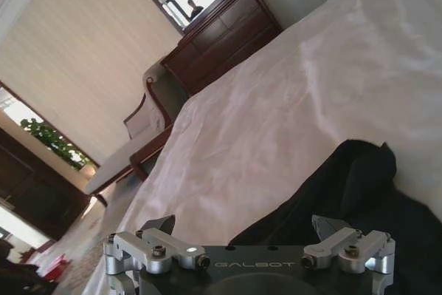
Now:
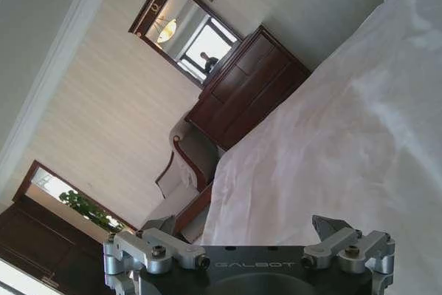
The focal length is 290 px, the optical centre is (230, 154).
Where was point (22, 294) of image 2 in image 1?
out of view
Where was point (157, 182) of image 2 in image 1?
[125, 122]
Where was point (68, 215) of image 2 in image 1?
[30, 143]
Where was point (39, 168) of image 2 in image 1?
[1, 89]
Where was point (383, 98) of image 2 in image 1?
[314, 57]
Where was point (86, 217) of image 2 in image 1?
[48, 148]
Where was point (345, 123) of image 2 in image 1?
[285, 74]
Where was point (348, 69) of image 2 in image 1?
[304, 33]
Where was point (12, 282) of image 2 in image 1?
out of view
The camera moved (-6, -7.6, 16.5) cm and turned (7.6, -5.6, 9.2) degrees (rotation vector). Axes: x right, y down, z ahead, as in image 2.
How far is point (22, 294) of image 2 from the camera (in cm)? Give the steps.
In image 1: out of view, so can't triangulate
Depth by eye ≈ 402.0 cm
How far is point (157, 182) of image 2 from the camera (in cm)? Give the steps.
In image 1: (125, 122)
Lens distortion: small
Without the rotation = (125, 122) rotated by (-7.6, 5.6, -9.2) degrees = (156, 175)
Shift in y = 175 - 182 = -7 px, too small to triangulate
Depth by eye ≈ 383.0 cm
